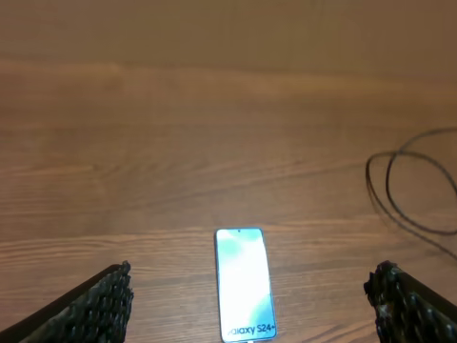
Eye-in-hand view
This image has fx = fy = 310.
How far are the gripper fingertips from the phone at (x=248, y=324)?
Approximately 37 centimetres.

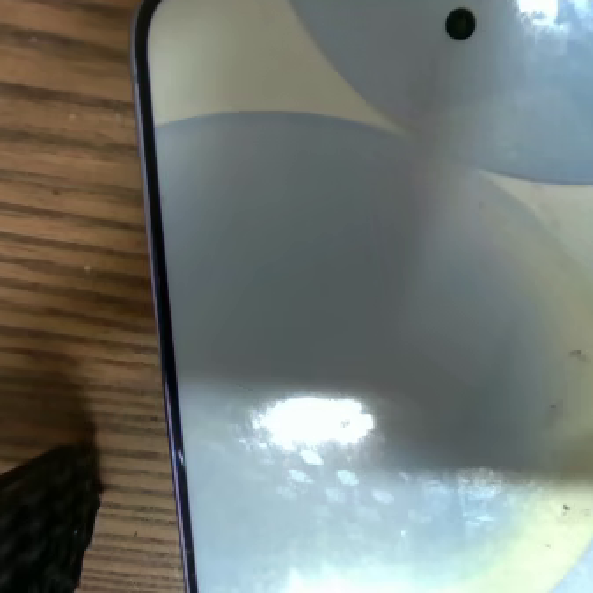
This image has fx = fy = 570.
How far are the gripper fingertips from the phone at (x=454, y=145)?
Approximately 6 centimetres.

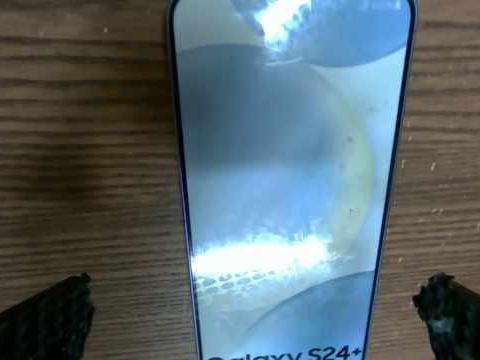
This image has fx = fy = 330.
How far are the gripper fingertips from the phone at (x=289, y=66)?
Approximately 7 centimetres.

